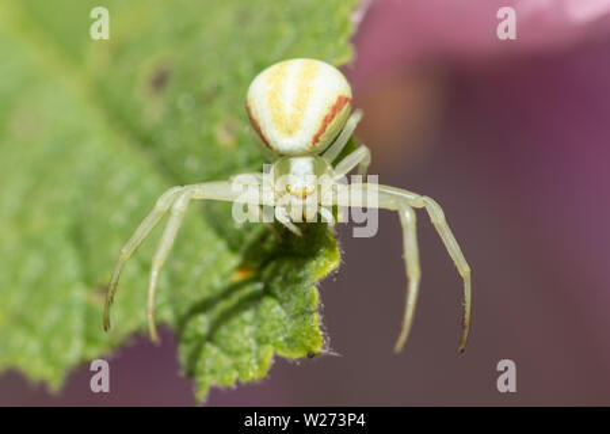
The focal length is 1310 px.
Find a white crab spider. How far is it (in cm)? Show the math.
Location: (297, 156)
Edge pixels: (170, 189), (438, 205)
Size in pixels = √((438 − 170)² + (205 − 189)²) = 268 px
True size ≈ 1.5 cm
Distance = focal length × true size ÷ size in pixels = 1310 × 1.5 ÷ 268 = 7.3 cm
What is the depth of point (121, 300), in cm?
8.1
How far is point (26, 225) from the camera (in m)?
0.090
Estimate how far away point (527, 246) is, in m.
0.083
